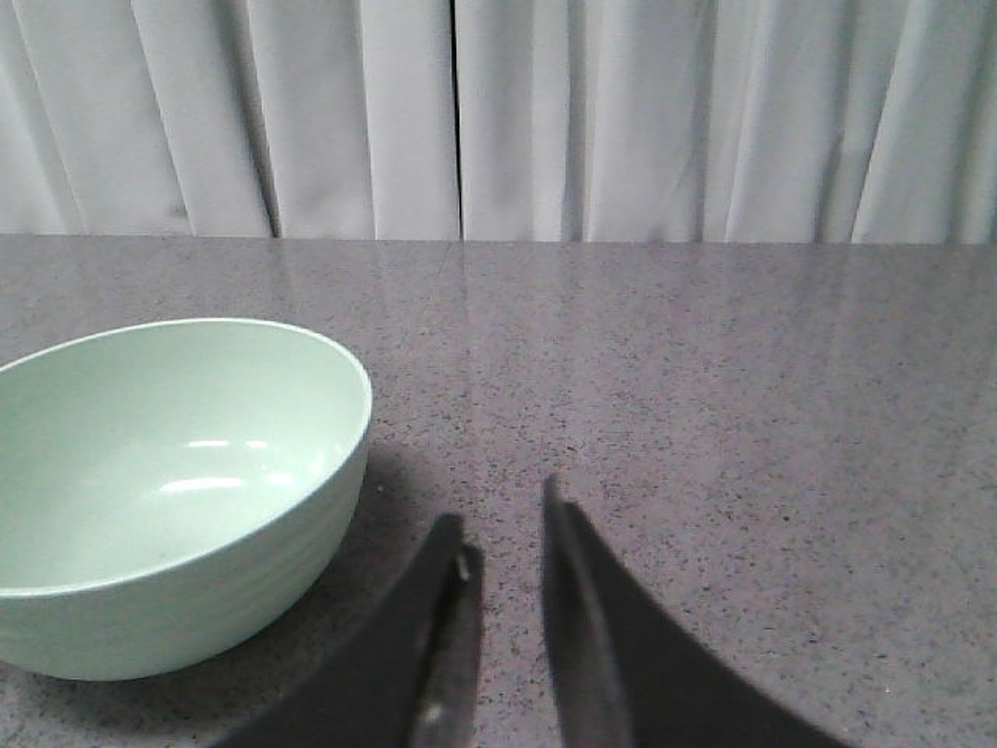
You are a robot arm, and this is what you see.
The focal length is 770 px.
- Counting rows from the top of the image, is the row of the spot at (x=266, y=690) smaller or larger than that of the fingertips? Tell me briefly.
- The row number is larger for the spot at (x=266, y=690).
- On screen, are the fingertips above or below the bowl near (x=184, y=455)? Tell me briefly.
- The fingertips appear below the bowl near (x=184, y=455) in the photo.
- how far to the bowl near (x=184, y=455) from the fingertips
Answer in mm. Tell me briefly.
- About 351 millimetres straight-line.
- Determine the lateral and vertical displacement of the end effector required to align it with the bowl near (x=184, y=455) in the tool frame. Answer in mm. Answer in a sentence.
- The gripper should go 174 millimetres to the left and 128 millimetres down.
